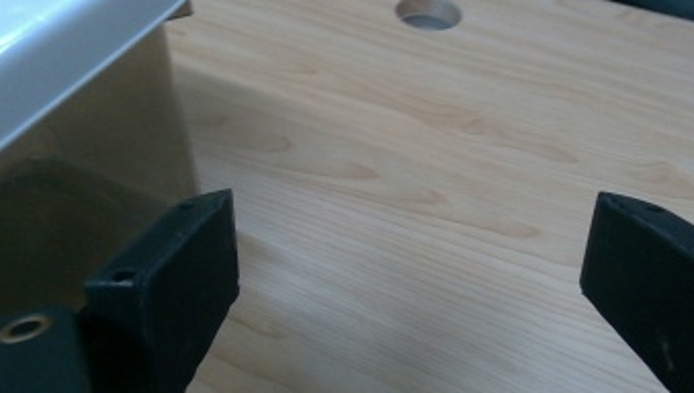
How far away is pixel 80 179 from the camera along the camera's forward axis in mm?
226

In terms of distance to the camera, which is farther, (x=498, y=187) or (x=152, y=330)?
(x=498, y=187)

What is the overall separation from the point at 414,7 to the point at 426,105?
0.12m

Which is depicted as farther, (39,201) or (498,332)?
(39,201)

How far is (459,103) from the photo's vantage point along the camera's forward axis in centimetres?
26.6

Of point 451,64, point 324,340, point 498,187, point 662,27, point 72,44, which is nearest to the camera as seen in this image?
point 72,44

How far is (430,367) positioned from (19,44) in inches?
6.28

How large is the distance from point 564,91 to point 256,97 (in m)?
0.19

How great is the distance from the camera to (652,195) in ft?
0.74

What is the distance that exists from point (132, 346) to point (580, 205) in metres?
0.22

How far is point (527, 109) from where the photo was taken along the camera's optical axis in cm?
26.4

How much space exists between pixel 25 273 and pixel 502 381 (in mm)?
202

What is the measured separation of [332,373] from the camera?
0.557 ft

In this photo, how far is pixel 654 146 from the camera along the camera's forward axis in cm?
24.6

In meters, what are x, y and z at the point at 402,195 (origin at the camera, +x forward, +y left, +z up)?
(0.223, -0.028, 0.000)

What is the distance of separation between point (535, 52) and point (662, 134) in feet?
0.32

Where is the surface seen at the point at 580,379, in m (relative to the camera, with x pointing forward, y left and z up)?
(0.168, -0.091, -0.071)

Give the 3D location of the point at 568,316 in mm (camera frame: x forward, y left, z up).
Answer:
(184, -94, -51)

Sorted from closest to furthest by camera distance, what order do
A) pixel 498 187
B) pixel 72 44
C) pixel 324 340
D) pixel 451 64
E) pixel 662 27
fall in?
pixel 72 44
pixel 324 340
pixel 498 187
pixel 451 64
pixel 662 27

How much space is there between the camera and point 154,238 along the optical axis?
0.245 feet

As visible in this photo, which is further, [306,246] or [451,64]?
[451,64]

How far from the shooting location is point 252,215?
8.45 inches

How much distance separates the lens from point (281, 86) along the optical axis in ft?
0.89
